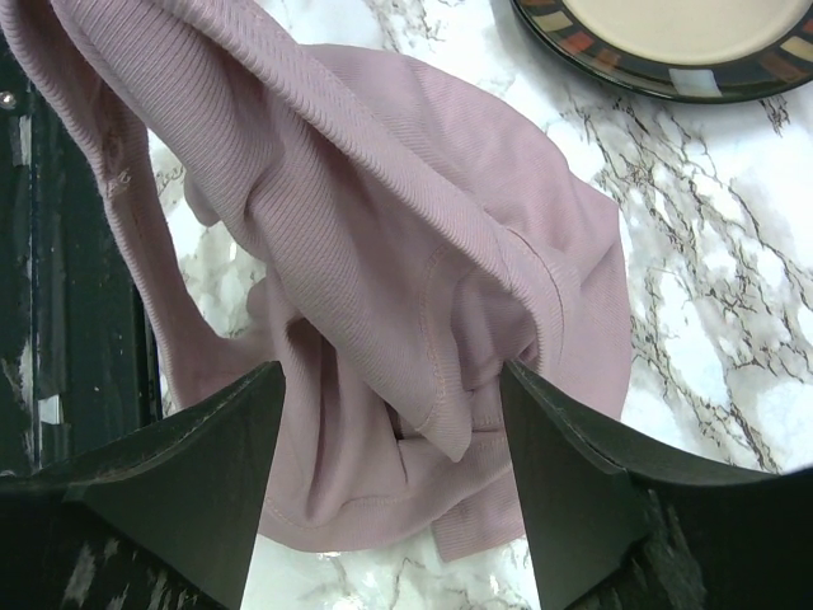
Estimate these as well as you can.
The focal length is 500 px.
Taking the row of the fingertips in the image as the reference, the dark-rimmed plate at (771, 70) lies above it.
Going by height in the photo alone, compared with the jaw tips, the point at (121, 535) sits lower.
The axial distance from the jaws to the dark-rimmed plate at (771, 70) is 19.0 centimetres.
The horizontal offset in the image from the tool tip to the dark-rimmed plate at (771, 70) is 20.5 centimetres right.
